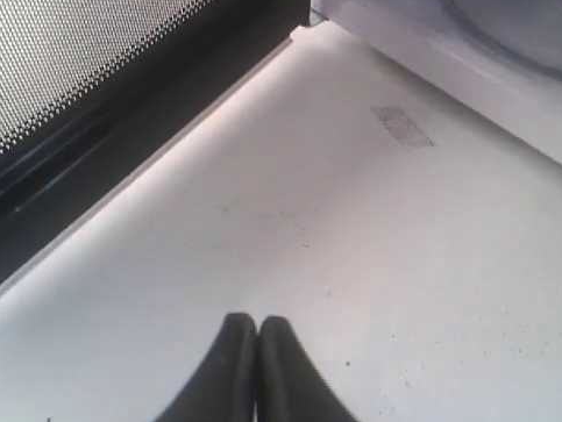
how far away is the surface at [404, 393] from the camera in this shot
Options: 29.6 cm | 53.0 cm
29.6 cm
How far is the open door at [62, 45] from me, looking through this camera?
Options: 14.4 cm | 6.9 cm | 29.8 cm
29.8 cm
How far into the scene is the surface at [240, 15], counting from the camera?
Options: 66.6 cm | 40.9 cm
40.9 cm
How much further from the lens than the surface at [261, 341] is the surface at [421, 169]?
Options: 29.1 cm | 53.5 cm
29.1 cm
